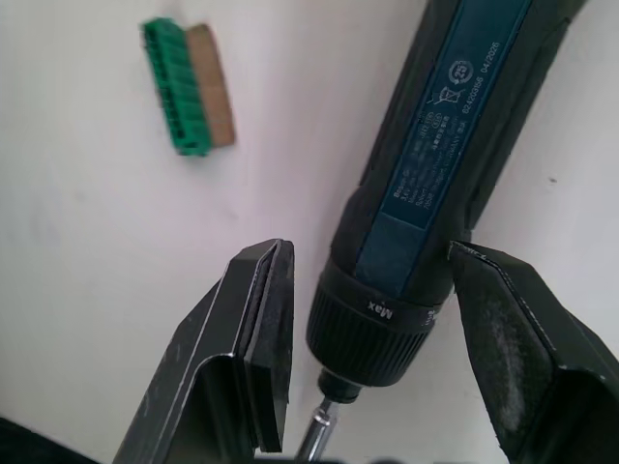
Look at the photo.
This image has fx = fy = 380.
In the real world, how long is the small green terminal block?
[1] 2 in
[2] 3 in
[1] 2 in
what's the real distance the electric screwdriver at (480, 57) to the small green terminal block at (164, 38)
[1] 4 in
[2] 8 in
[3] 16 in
[1] 4 in
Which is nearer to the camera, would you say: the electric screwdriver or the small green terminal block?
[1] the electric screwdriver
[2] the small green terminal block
[1] the electric screwdriver
